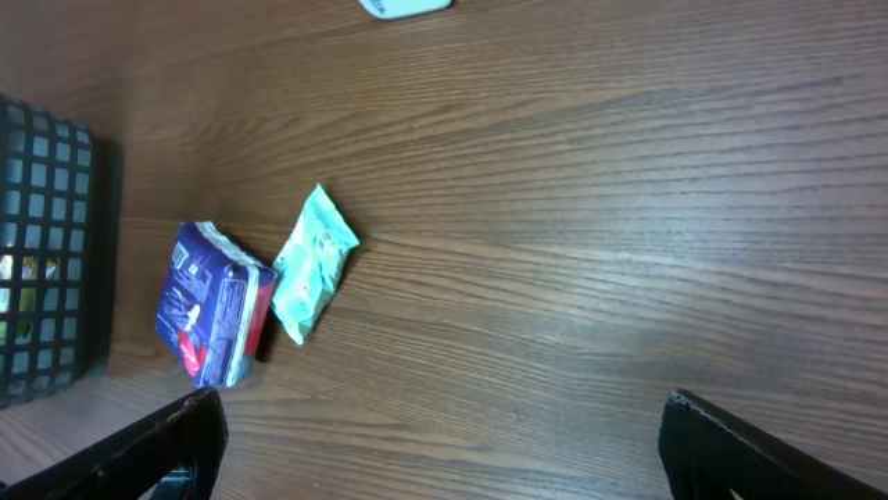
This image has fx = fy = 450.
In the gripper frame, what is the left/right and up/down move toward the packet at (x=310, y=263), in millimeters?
You'd move 123 mm left and 116 mm down.

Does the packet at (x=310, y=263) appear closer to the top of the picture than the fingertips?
Yes.

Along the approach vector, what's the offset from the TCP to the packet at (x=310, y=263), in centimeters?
About 30.4 cm.

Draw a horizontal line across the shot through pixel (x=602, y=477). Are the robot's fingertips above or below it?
The robot's fingertips appear above pixel (x=602, y=477) in the shot.

